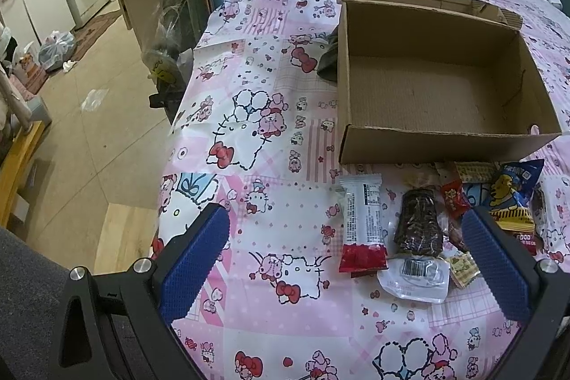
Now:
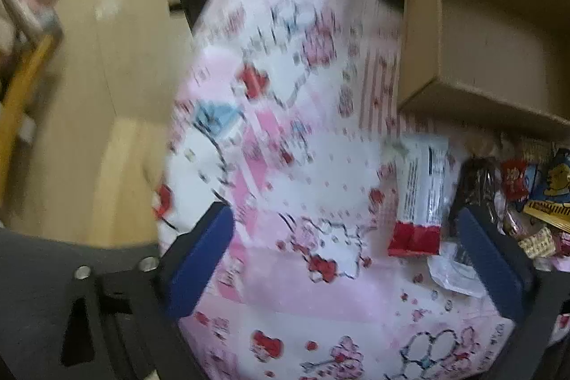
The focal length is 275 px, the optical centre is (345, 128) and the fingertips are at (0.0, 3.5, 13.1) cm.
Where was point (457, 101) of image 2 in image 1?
[382, 142]
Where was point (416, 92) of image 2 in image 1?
[342, 141]
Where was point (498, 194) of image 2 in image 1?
[442, 214]
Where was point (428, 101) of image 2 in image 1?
[358, 147]
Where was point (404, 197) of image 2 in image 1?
[346, 225]
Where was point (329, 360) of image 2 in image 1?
[306, 376]
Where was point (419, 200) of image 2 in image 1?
[359, 225]
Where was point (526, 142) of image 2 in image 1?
[460, 165]
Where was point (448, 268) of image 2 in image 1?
[399, 280]
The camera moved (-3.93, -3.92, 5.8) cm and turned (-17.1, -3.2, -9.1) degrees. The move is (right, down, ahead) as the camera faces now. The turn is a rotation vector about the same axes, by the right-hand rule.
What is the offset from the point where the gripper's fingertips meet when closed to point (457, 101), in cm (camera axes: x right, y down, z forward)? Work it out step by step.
Same point in image 1: (382, 142)
Lens distortion: too large to triangulate
Depth by eye ≈ 20.4 cm
Right of the camera ≈ 8.9 cm
Down from the camera ≈ -2.1 cm
From the fingertips = (right, down, depth) - fingertips = (8.9, -2.1, 20.4) - (0.0, 3.5, 13.1) = (8.9, -5.6, 7.3) cm
Between the fingers? no
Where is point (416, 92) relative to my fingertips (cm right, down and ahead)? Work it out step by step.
Same point in image 1: (342, 141)
Lens distortion: small
Corrected for the turn = (342, 141) rotated by (17.1, 3.2, 9.1) degrees = (362, 58)
Disparity in x = 362 - 416 = -54 px
Pixels from centre = 362 - 345 = 17 px
Depth = (focal length · move right - pixels from centre · move ahead) / disparity = (275 · (-3.93) - 17 · 5.8) / (-54) = (-1080.75 - 98.6) / (-54) = -1179.35 / (-54) = 21.8 cm
Right of the camera = (x - centre x) · depth / focal length = (416 - 345) · 21.8 / 275 = 5.6 cm
Down from the camera = (y - centre y) · depth / focal length = (92 - 128) · 21.8 / 275 = -2.9 cm
From the fingertips = (right, down, depth) - fingertips = (5.6, -2.9, 21.8) - (0.0, 3.5, 13.1) = (5.6, -6.4, 8.7) cm
Between the fingers? no
